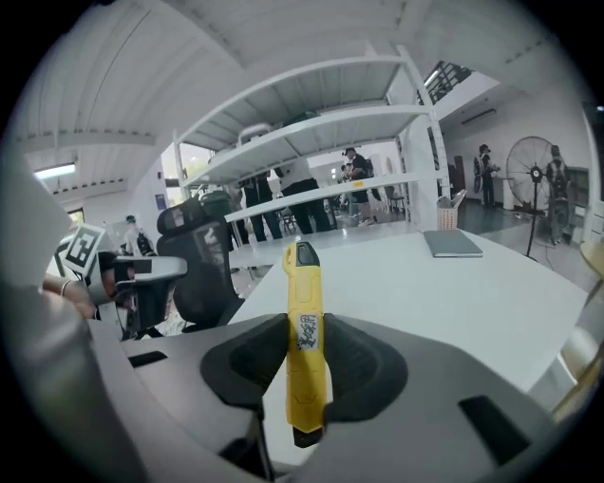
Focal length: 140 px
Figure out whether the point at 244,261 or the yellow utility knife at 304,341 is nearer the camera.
the yellow utility knife at 304,341
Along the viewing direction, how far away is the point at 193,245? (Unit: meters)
~0.697 meters
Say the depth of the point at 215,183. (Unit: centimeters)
~140.9 centimeters
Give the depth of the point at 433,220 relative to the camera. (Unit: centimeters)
~107.6 centimeters
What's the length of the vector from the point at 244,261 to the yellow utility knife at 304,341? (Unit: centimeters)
~121.9 centimeters
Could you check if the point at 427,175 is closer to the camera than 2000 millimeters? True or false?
true
